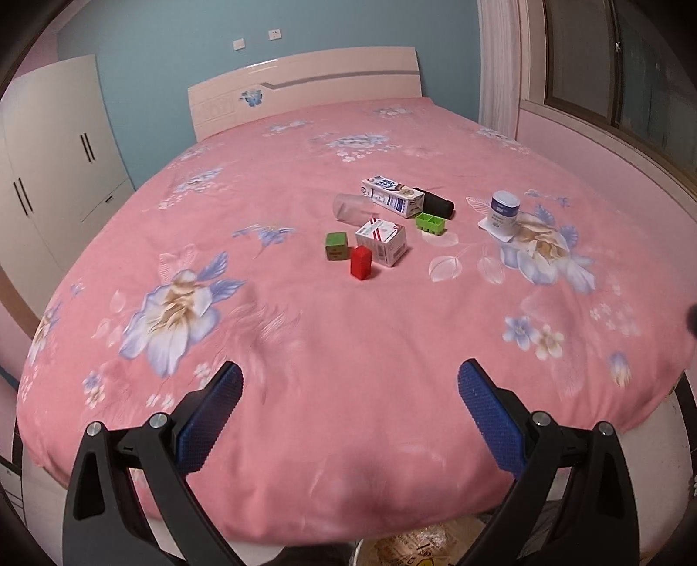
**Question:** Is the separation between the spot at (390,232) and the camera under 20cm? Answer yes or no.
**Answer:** no

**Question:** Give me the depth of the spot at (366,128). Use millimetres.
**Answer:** Its depth is about 1002mm.

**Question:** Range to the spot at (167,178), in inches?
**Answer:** 38.8in or so.

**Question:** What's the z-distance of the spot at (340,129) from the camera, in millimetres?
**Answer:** It's about 1015mm away.

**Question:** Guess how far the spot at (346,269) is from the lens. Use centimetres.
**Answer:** 37.3cm, roughly.

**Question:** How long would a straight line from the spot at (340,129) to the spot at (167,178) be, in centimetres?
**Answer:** That's roughly 85.4cm.

